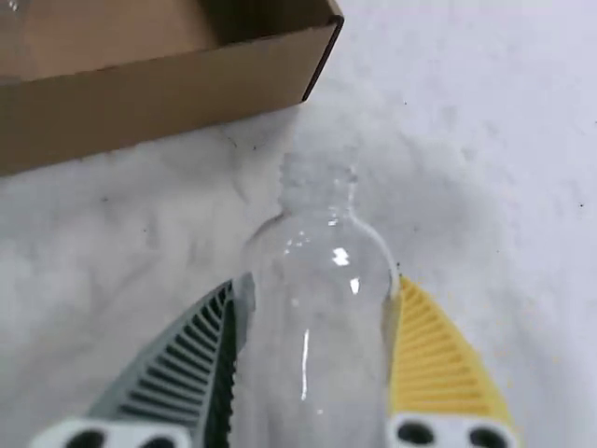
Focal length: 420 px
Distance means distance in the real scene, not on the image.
1. Work out how far the point at (330,149) is from the point at (48,113). Roughly is fine.
I get 118 mm.
2. Work out how far the point at (414,221) is from the point at (551,51). Roughly is fine.
I get 165 mm.
3. Work out how far the point at (12,57) is from the point at (465,106). Roughly is fine.
I get 224 mm.
